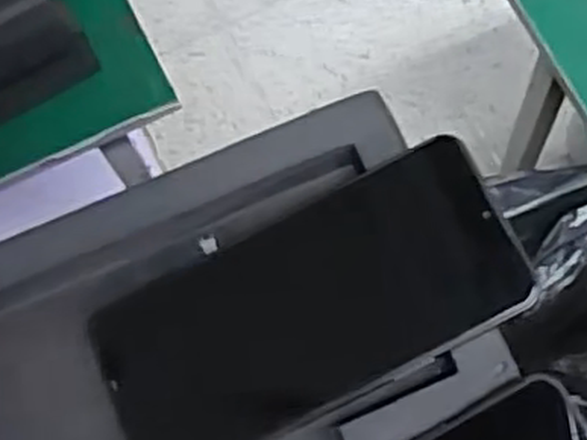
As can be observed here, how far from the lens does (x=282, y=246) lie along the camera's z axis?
347 millimetres

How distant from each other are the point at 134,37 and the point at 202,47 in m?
0.574

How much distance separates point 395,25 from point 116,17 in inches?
24.44

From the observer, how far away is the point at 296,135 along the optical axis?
0.364 meters

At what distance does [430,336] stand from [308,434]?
0.066m

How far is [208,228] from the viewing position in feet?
1.238

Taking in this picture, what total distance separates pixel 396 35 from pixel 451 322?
941mm

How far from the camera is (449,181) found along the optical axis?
338mm

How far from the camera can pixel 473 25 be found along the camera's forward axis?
3.954 ft

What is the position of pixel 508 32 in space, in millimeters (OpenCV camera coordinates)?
(297, -258, 1203)

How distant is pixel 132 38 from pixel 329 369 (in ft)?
1.337

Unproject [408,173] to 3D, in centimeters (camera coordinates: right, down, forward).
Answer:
(4.5, -1.8, 34.3)

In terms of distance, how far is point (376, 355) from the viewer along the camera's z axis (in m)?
0.328

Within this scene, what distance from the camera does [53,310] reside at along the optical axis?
37.2 cm

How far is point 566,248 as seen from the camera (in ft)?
1.655

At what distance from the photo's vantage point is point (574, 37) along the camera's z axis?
67.9 centimetres

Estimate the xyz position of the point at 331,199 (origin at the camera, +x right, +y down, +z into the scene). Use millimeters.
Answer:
(15, -8, 349)
